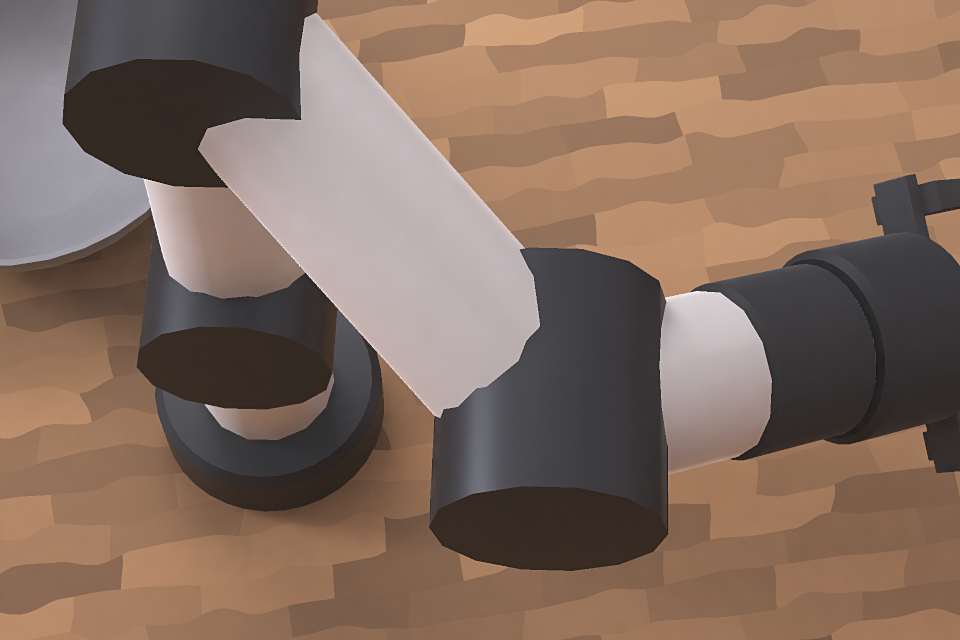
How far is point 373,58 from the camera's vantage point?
1034 millimetres

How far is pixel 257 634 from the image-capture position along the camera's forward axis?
90.0cm

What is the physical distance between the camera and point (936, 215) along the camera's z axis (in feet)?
3.254

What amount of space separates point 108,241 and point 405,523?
18.5 cm

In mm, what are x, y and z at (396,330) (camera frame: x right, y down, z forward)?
(-27, 3, 656)

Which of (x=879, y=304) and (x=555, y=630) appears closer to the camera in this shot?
(x=879, y=304)

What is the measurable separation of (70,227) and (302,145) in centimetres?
36.9

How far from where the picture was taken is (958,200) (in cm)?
76.3

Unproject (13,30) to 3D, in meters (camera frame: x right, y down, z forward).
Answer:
(-0.231, -0.144, 1.023)

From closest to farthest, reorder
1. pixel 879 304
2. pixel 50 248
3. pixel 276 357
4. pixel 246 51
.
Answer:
pixel 246 51, pixel 879 304, pixel 276 357, pixel 50 248

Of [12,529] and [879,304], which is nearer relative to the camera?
[879,304]

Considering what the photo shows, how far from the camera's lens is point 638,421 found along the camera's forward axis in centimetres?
65.3

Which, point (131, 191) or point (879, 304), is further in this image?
point (131, 191)

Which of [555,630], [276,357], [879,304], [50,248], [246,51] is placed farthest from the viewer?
[50,248]

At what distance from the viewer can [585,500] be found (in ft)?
2.100

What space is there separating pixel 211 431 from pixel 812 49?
14.31 inches

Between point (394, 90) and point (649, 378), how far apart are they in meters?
0.396

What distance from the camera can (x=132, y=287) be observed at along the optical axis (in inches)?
38.44

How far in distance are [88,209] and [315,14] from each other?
356 mm

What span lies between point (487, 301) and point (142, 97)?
12.4 centimetres

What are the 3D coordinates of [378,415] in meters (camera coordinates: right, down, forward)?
(-0.045, 0.043, 0.922)

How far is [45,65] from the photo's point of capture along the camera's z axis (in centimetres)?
102.5

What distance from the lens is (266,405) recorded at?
2.752 feet
